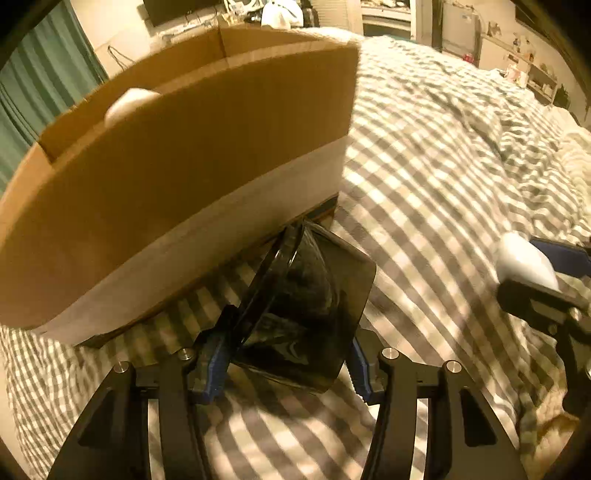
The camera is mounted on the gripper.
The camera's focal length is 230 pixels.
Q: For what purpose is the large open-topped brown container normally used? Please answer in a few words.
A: Storing or transporting items.
Q: Depth to the checked bed cover at column 424, row 185, please. (in centimeters) Format: JSON
A: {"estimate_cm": 14}
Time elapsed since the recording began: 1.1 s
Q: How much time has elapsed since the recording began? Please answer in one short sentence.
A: The time elapsed since the recording began is 1.1 seconds.
Q: The cardboard box at column 177, row 177 nearer to the lens than the spot at column 355, row 253? Format: JSON
A: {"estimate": true}
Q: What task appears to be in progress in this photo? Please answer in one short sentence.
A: A gripper appears to be handling a glossy black object beside an open box on a bed.
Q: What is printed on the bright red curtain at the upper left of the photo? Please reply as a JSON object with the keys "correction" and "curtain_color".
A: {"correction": "The curtain at the upper left is not bright red; it is teal green, and no print is visible on it.", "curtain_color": "teal green"}
